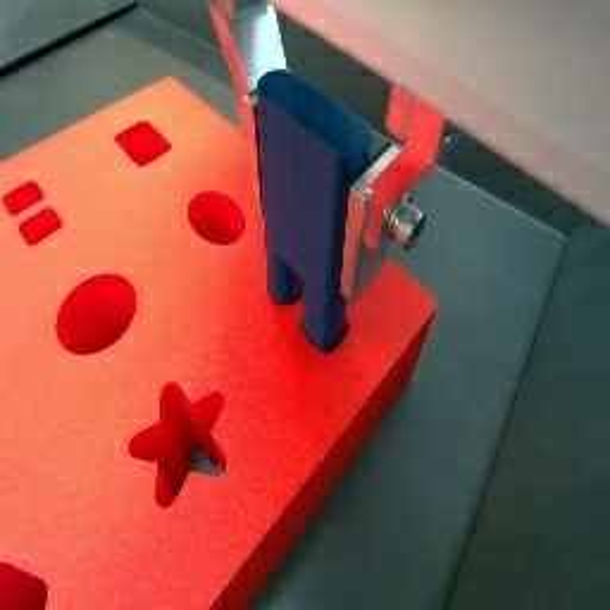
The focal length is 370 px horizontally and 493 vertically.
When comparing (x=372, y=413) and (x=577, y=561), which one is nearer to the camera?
(x=577, y=561)

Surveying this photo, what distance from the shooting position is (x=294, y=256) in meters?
0.147

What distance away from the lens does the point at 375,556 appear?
167mm

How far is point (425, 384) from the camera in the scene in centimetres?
20.9

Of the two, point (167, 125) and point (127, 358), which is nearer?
point (127, 358)

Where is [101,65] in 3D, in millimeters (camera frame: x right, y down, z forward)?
(-203, -186, 381)

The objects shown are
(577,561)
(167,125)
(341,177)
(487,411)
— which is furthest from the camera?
(167,125)

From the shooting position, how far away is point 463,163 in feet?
0.954

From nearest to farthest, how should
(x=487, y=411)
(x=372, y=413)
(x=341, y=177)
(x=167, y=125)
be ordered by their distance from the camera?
(x=341, y=177), (x=372, y=413), (x=487, y=411), (x=167, y=125)

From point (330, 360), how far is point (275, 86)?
87mm

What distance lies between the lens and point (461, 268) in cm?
25.1

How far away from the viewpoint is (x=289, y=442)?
0.148m

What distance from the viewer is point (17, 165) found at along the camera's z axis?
20.6 centimetres

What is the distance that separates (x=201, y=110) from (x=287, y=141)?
144 mm

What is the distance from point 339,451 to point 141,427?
8.2cm

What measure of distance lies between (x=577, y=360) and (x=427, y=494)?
0.306ft

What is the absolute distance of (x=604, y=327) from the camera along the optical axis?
190 millimetres

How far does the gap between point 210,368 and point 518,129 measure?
0.131m

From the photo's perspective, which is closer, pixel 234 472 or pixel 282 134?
pixel 282 134

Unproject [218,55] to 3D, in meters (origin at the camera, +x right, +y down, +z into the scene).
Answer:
(-0.084, -0.198, 0.390)

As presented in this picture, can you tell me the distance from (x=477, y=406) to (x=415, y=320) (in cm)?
6.1

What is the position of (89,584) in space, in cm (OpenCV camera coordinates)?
(-6.9, 7.0, 12.2)

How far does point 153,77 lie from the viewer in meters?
0.369
